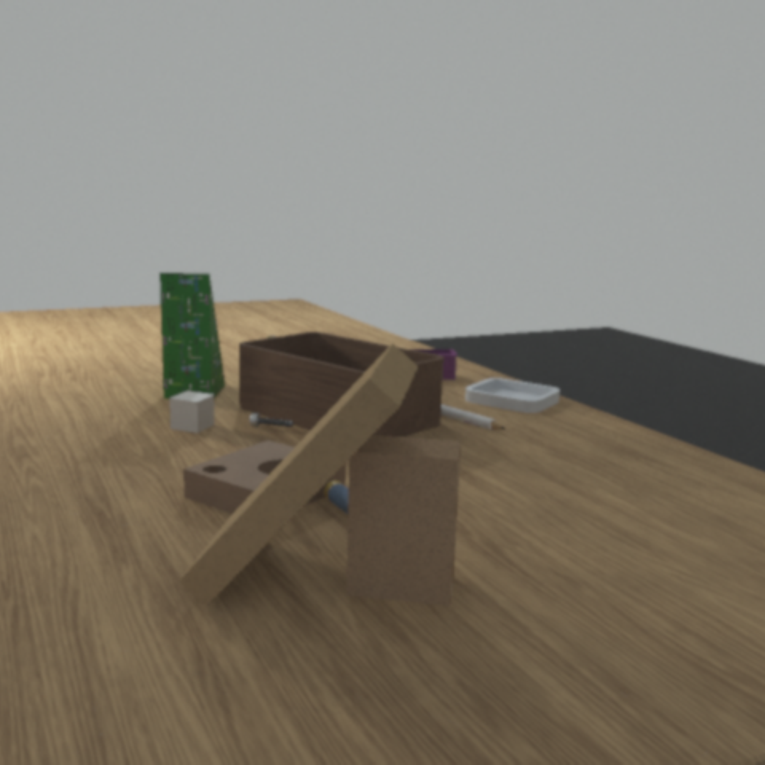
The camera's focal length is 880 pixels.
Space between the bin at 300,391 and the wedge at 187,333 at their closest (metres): 0.04 metres
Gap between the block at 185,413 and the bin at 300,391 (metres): 0.07 metres
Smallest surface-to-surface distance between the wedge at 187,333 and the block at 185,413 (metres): 0.10 metres
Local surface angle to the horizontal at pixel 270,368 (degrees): 90°
